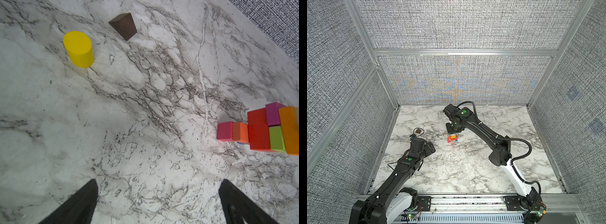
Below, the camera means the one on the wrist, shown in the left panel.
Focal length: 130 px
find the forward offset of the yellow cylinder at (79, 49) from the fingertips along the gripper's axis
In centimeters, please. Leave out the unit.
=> 11
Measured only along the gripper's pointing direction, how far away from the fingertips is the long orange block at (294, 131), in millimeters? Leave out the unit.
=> 67
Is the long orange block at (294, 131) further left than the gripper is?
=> No.
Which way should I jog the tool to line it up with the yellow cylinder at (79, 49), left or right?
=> left
